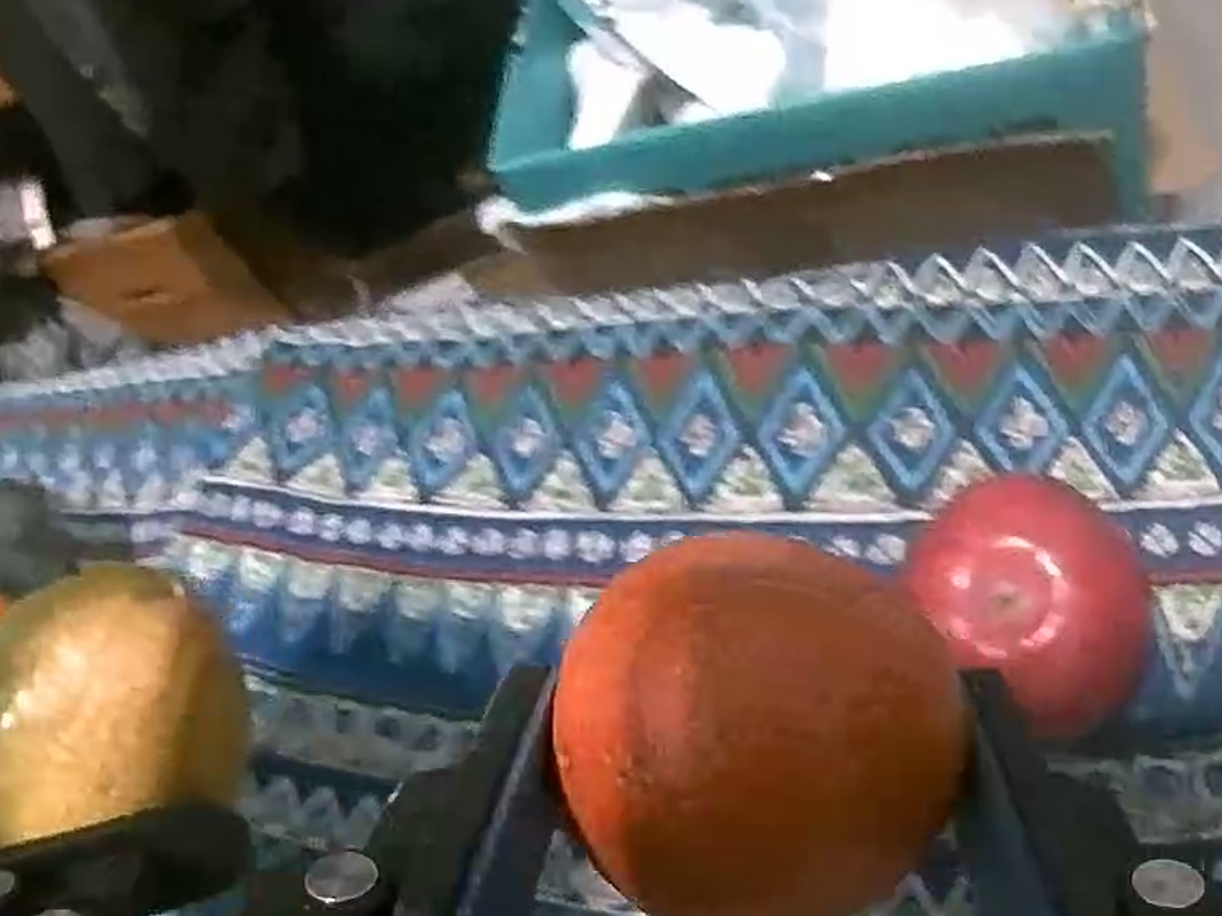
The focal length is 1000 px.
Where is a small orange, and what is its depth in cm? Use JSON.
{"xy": [760, 722], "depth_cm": 8.9}
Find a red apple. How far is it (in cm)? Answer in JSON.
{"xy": [1037, 591], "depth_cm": 23.5}
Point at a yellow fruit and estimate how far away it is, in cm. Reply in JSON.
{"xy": [99, 699], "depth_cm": 13.4}
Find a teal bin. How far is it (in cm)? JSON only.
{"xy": [1082, 89], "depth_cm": 45.3}
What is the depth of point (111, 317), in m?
1.013
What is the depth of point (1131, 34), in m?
0.429
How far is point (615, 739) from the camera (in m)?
0.093
